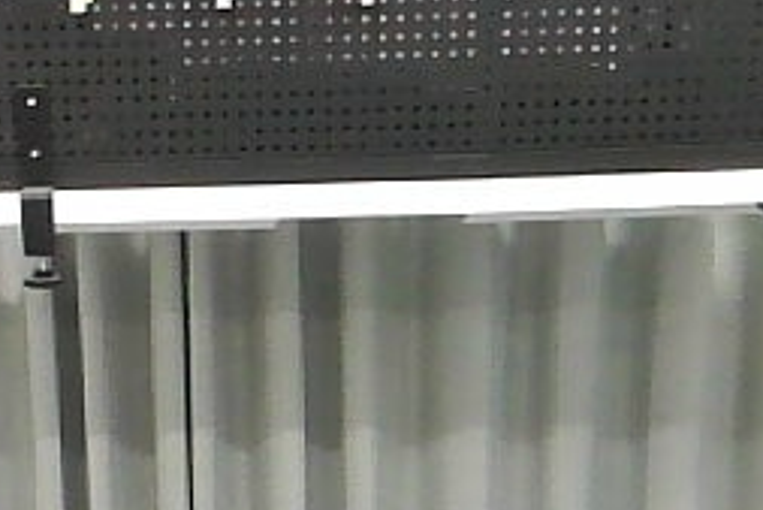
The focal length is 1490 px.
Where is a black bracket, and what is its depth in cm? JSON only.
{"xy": [31, 104], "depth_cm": 133.4}
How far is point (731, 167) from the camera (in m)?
1.367
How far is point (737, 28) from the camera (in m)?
1.329
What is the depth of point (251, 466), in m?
2.191
